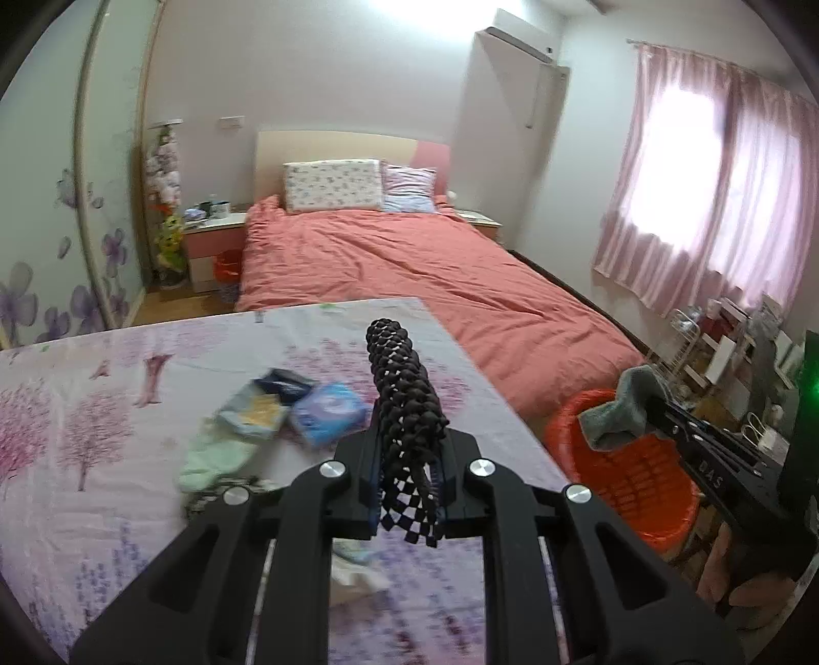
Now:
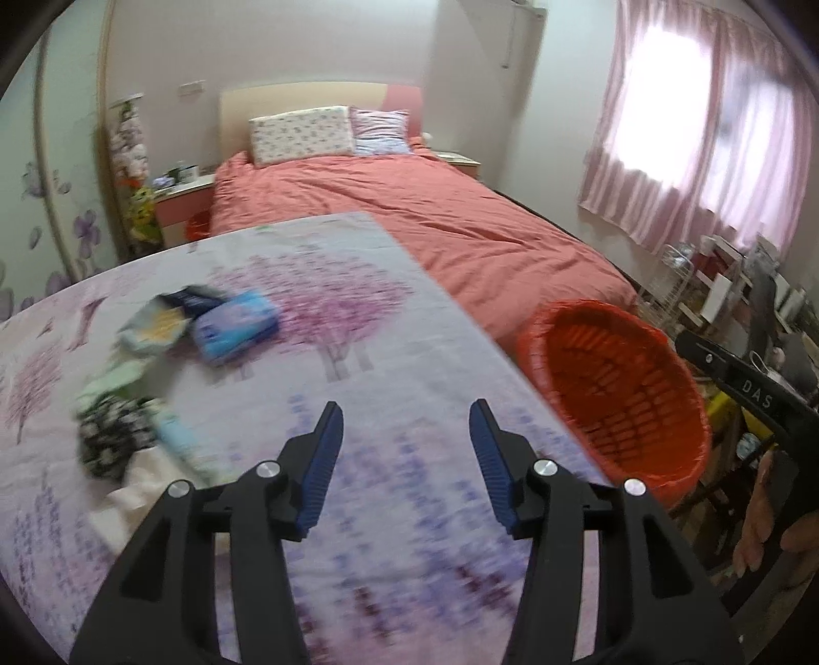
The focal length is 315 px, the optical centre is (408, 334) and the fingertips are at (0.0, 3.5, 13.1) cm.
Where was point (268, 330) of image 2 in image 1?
[358, 420]
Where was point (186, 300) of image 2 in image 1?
[282, 388]
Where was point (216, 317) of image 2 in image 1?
[312, 406]
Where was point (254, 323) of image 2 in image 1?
[348, 415]
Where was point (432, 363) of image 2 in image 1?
[490, 454]
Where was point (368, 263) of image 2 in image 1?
[430, 357]
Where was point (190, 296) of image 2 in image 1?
[282, 381]
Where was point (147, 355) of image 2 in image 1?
[253, 439]
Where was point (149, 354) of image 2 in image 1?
[255, 438]
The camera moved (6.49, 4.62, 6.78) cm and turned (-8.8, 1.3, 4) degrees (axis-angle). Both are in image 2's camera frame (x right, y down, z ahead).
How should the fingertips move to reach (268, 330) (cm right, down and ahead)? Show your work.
Match in image 1: (358, 420)
Lens distortion: too large to triangulate
Depth ≈ 24.3 cm
Right of the camera ≈ -11.6 cm
Down from the camera ≈ -0.3 cm
From the fingertips = (right, down, depth) - fingertips = (-11.6, -0.3, 24.3) - (0.0, 3.5, 13.1) = (-11.6, -3.8, 11.2) cm
Between the fingers? no
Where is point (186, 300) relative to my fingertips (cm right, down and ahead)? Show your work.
Match in image 1: (282, 388)
Lens distortion: too large to triangulate
Depth ≈ 22.6 cm
Right of the camera ≈ -19.6 cm
Down from the camera ≈ -3.0 cm
From the fingertips = (right, down, depth) - fingertips = (-19.6, -3.0, 22.6) - (0.0, 3.5, 13.1) = (-19.6, -6.5, 9.5) cm
Between the fingers? no
